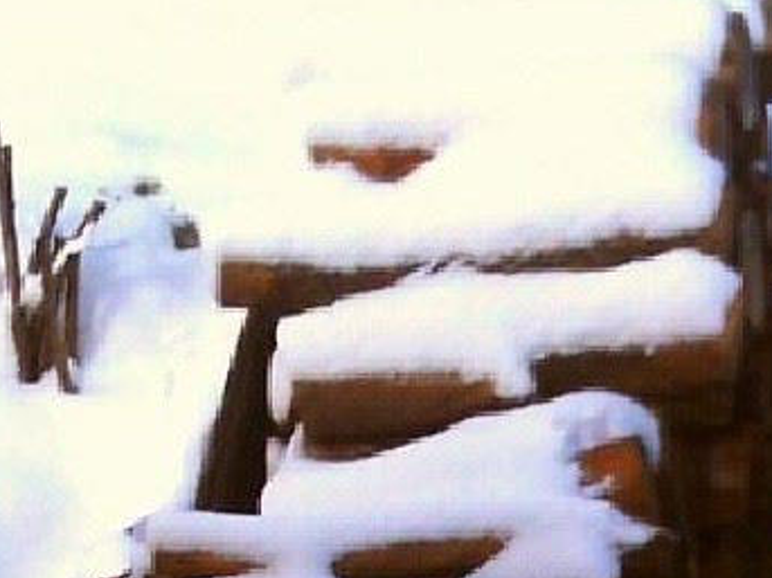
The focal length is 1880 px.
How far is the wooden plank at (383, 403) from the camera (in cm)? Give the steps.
Edge pixels: (287, 410), (510, 401)
Actual size ≈ 37.2 cm
Size in the image = sqrt((510 - 287)^2 + (410 - 401)^2) = 223 px
Depth = focal length * actual size / size in the image = 1880 * 37.2 / 223 = 313.6 cm
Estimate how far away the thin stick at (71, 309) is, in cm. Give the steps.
Edge pixels: (71, 252), (70, 367)
Actual size ≈ 26.9 cm
Size in the image = sqrt((71 - 70)^2 + (367 - 252)^2) = 115 px
Depth = focal length * actual size / size in the image = 1880 * 26.9 / 115 = 439.8 cm
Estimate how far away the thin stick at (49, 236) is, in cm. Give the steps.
Edge pixels: (60, 187), (36, 275)
Actual size ≈ 21.3 cm
Size in the image = sqrt((60 - 36)^2 + (275 - 187)^2) = 91 px
Depth = focal length * actual size / size in the image = 1880 * 21.3 / 91 = 440.0 cm
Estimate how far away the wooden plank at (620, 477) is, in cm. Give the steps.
Edge pixels: (635, 437), (635, 520)
Actual size ≈ 13.1 cm
Size in the image = 520 - 437 = 83 px
Depth = focal length * actual size / size in the image = 1880 * 13.1 / 83 = 296.7 cm
